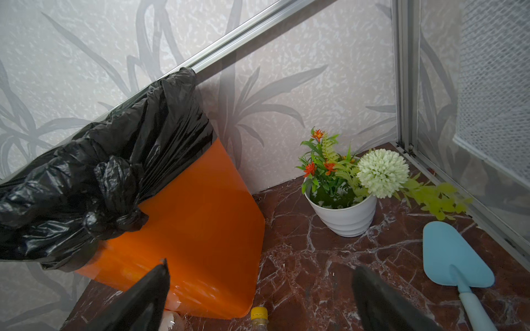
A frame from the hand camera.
Determine whether the gripper fingers lie to the left or right of the black bag seen at (70,200) in image coordinates.
Answer: Right.
The light-blue plastic trowel seen at (453,264) stays where it is. Does the black bag seen at (70,200) need to be moved left or right to reach it?
Answer: Right.
Is the black bag seen at (70,200) farther from the camera than the light-blue plastic trowel seen at (453,264)? Answer farther if so, closer if not.
Answer: Closer.
